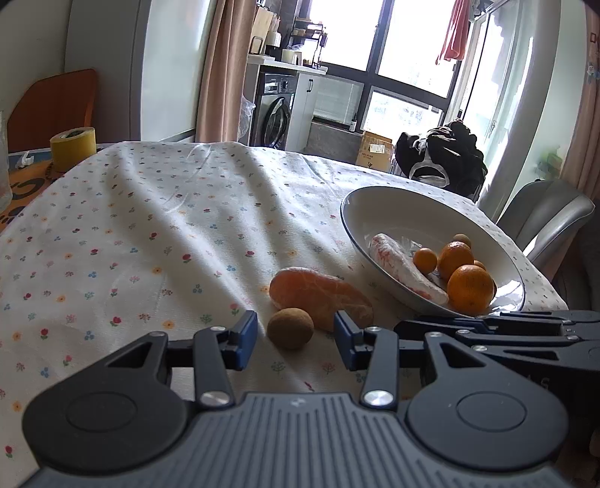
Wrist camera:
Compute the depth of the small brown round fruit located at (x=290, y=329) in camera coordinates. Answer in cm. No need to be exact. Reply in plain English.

That's 16 cm.

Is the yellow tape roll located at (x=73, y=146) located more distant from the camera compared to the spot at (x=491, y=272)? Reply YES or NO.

YES.

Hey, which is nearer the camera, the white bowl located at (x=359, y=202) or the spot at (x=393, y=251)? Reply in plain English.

I'd say the spot at (x=393, y=251).

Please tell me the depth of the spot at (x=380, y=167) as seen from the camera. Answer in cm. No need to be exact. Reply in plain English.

It's about 228 cm away.

